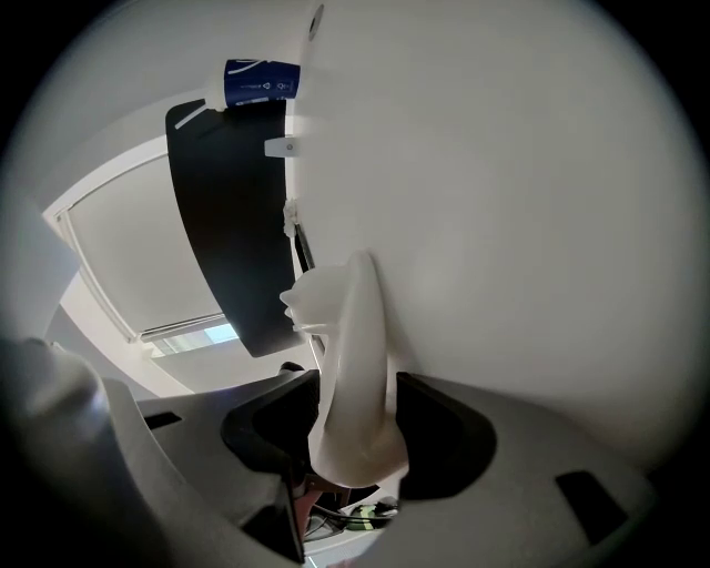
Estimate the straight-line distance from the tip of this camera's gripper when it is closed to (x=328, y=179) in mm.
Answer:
175

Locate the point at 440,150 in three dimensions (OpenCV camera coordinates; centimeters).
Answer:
(3.5, -5.7, 5.4)

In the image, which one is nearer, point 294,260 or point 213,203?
point 213,203

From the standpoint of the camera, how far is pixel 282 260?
419 millimetres

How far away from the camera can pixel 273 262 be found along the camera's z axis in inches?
16.18

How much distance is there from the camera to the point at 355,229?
5.24 inches

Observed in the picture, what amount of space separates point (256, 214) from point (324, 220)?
0.233m

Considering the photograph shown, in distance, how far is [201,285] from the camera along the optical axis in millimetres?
555

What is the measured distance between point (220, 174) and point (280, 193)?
0.425 feet

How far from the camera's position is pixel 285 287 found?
477 mm

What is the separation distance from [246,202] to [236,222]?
0.050m

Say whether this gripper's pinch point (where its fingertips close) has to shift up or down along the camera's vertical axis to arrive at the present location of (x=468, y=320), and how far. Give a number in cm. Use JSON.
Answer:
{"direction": "up", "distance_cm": 3.9}

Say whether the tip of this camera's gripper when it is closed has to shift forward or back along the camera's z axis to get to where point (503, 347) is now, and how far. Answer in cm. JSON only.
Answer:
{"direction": "back", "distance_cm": 5.5}

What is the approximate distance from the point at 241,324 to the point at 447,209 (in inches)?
23.55

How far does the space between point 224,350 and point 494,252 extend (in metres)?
1.096

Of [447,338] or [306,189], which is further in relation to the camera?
[306,189]

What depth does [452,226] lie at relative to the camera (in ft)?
0.204

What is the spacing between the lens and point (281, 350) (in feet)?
2.111

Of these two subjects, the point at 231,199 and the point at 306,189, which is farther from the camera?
the point at 231,199

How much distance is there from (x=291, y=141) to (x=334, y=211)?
248mm

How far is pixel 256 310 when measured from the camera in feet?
1.551

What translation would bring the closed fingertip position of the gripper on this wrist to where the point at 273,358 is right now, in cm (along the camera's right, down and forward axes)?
(-50.5, 39.5, 83.3)

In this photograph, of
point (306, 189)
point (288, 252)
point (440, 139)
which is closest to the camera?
point (440, 139)

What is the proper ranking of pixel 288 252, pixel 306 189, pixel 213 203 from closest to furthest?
pixel 306 189
pixel 213 203
pixel 288 252

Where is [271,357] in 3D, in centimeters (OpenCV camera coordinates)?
(-52.1, 43.7, 93.0)

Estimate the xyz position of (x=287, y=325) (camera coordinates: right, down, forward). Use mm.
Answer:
(-246, 140, 578)

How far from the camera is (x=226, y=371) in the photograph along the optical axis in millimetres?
831
